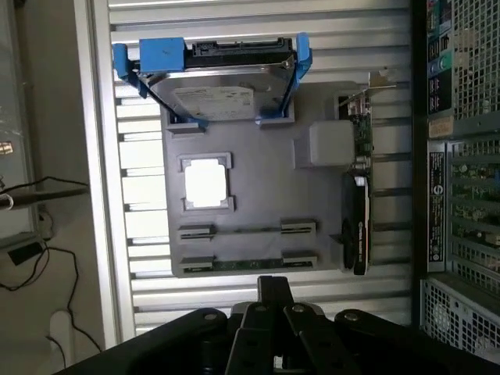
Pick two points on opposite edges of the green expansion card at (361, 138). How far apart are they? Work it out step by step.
True span ≈ 3.6 cm
Endpoints: (360, 115), (363, 156)
Apparent span = √((363 - 360)² + (156 - 115)²) = 41 px
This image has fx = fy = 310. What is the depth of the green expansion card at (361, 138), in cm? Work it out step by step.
Distance = focal length × true span / apparent span = 310 × 3.6 / 41 = 27.2 cm
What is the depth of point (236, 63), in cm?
18.6
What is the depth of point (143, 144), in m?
0.345
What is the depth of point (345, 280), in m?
0.354
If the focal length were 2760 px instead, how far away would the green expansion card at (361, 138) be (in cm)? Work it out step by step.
Distance = focal length × true span / apparent span = 2760 × 3.6 / 41 = 242.3 cm
